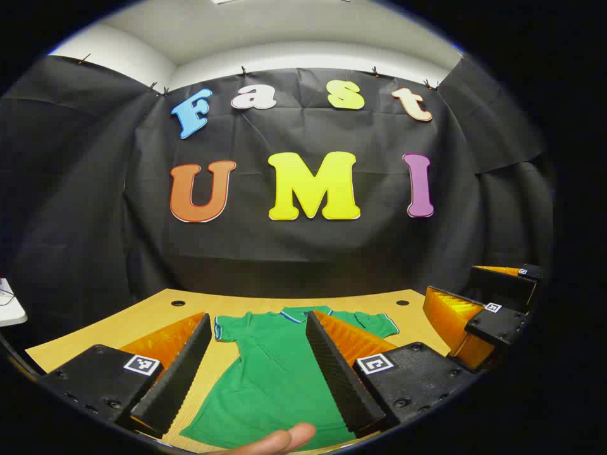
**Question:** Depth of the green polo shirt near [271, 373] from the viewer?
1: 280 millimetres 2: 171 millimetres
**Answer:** 1: 280 millimetres

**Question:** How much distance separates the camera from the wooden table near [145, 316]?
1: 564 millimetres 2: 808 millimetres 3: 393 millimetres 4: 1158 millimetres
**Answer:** 3: 393 millimetres

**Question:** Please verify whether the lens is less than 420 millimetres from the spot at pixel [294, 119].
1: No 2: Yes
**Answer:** 1: No

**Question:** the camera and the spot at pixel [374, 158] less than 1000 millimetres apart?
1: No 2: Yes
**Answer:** 2: Yes

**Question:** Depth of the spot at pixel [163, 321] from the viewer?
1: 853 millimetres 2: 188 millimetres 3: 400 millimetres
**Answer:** 3: 400 millimetres

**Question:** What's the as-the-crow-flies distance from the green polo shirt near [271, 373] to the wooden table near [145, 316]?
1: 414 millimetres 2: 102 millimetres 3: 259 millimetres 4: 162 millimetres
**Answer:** 1: 414 millimetres

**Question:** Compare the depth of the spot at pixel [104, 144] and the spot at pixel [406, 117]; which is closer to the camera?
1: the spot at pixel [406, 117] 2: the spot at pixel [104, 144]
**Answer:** 2: the spot at pixel [104, 144]

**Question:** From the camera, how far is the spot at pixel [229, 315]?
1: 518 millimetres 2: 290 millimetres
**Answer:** 1: 518 millimetres

